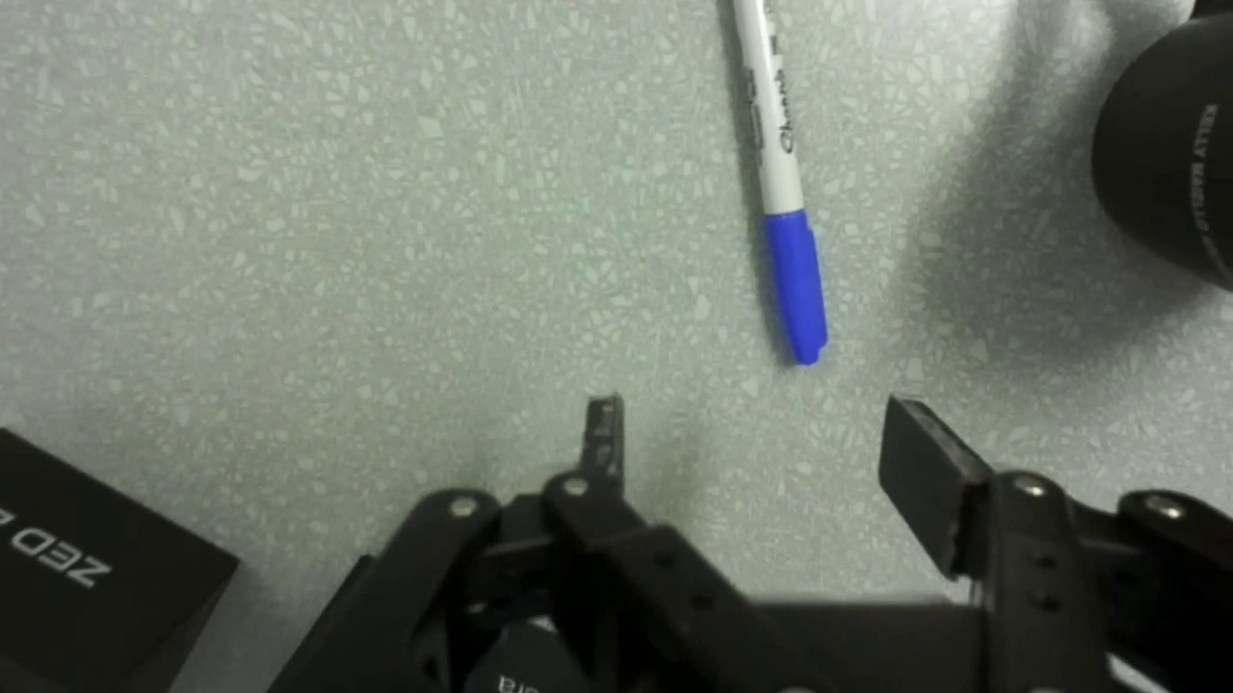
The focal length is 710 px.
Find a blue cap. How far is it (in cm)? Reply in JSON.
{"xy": [790, 237], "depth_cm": 22.8}
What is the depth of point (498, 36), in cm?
22.2
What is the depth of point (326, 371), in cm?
26.1
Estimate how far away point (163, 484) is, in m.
0.279
